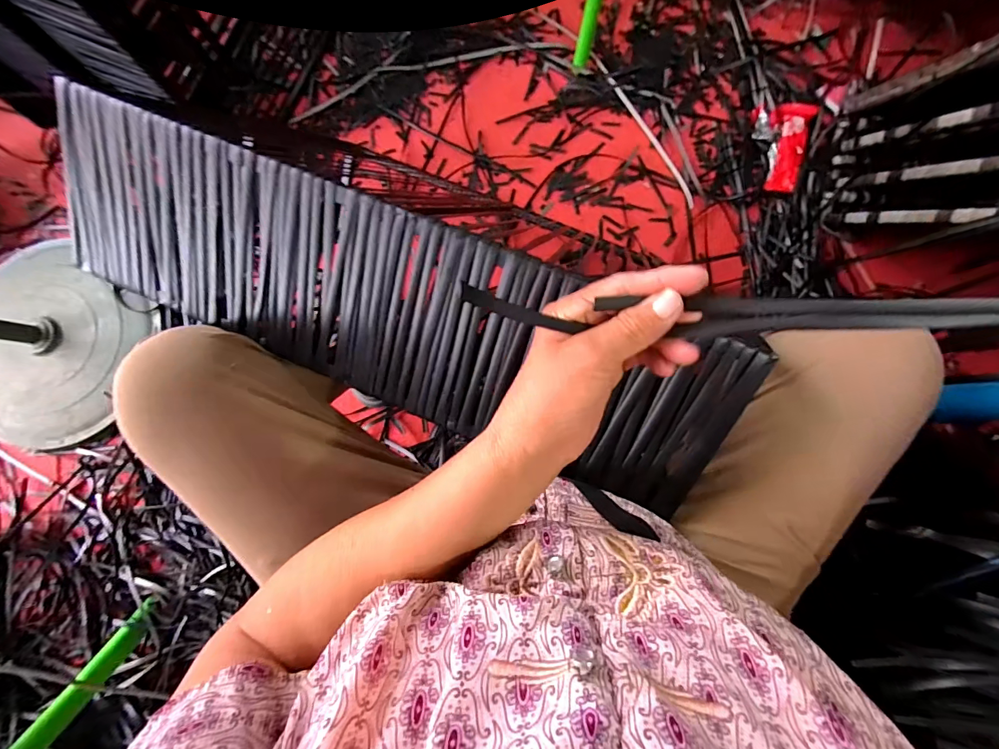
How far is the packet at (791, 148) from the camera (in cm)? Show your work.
Edges: (797, 102), (771, 192)
True span ≈ 19.6 cm
Span in pixels = √((797 - 771)² + (192 - 102)²) = 94 px
Focal length ≈ 420 px
Depth = focal length × true span / span in pixels = 420 × 19.6 / 94 = 87.6 cm
